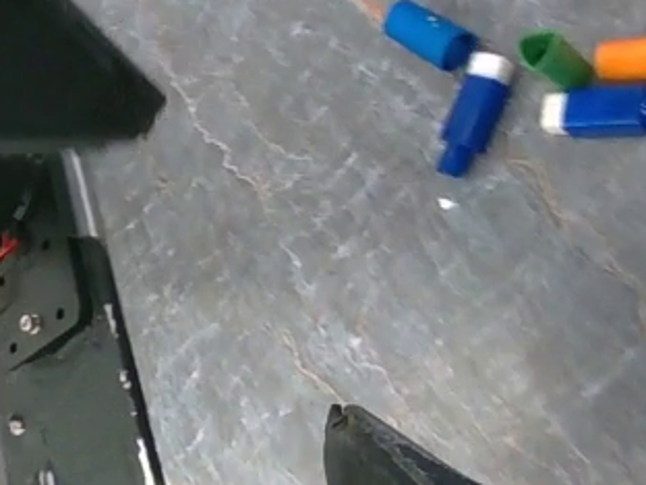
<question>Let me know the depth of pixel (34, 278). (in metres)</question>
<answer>Its depth is about 0.443 m.</answer>
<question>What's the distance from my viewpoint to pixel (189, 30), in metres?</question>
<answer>I'd say 0.426 m.</answer>
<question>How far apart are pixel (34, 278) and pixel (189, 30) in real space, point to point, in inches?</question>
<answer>~5.7 in</answer>
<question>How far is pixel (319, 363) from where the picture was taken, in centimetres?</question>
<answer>Looks like 34.5 cm.</answer>
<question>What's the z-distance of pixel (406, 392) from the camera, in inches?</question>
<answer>The depth is 12.7 in.</answer>
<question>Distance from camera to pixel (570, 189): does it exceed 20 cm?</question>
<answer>Yes.</answer>
